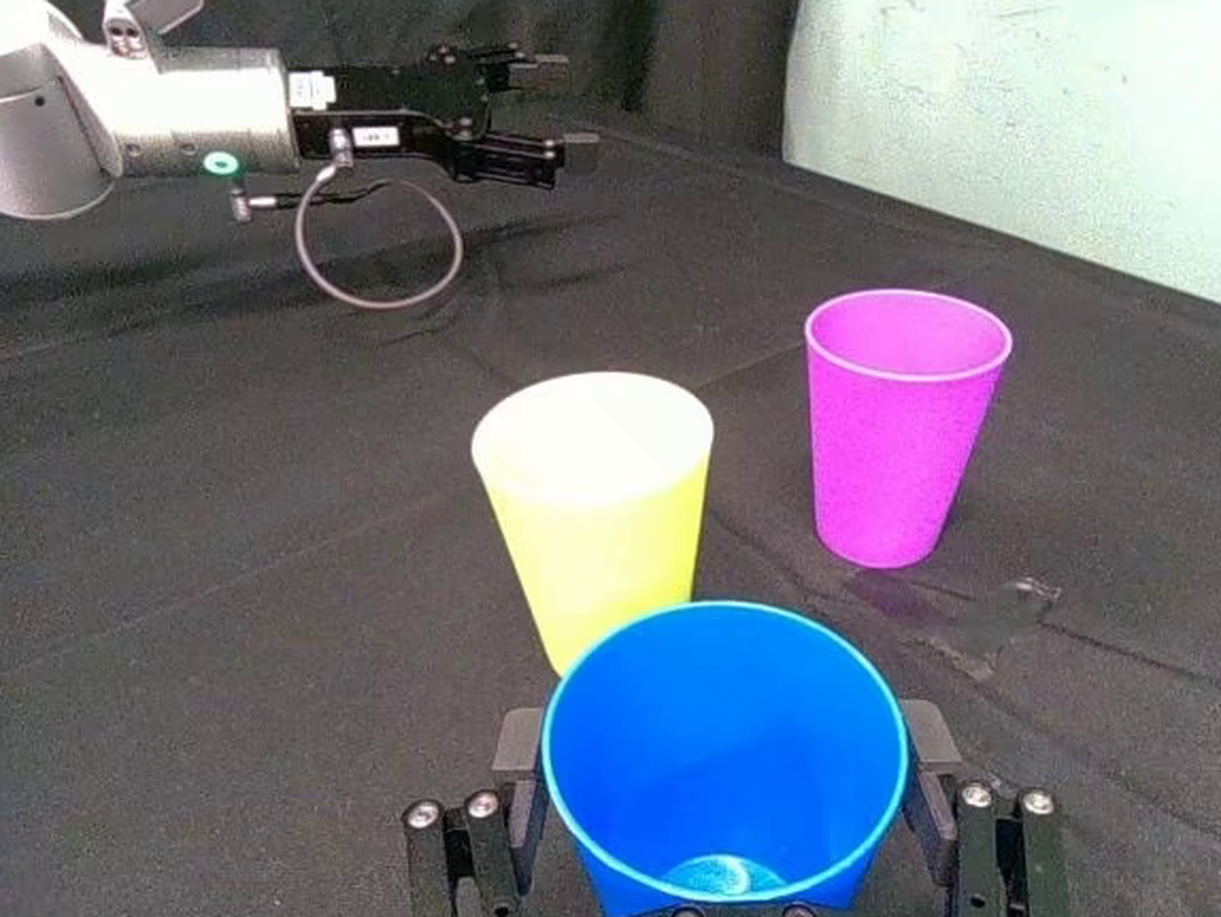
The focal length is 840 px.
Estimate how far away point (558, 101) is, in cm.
87.8
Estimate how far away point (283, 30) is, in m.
0.731
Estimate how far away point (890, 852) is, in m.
0.215
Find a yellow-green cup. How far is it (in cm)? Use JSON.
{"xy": [590, 458], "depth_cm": 24.1}
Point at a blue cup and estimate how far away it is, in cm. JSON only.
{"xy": [724, 743], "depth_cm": 18.9}
